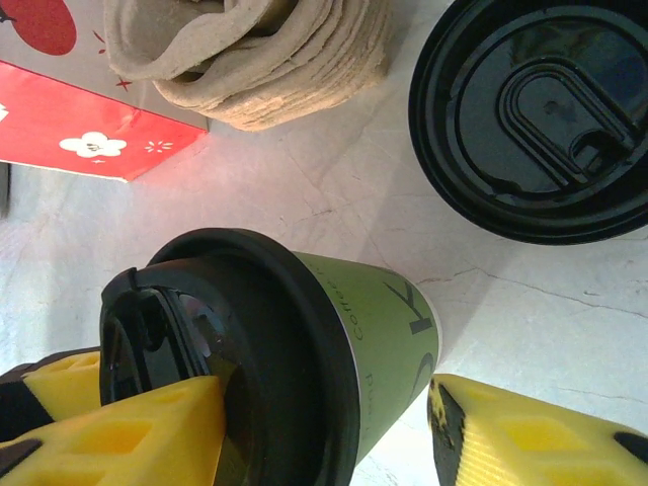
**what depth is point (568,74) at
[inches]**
5.2 in.

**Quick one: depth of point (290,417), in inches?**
3.2 in.

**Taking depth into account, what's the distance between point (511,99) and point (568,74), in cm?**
1.9 cm.

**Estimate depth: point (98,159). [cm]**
28.6 cm.

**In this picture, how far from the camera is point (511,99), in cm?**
13.9 cm.

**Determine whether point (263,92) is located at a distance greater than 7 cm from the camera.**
Yes.

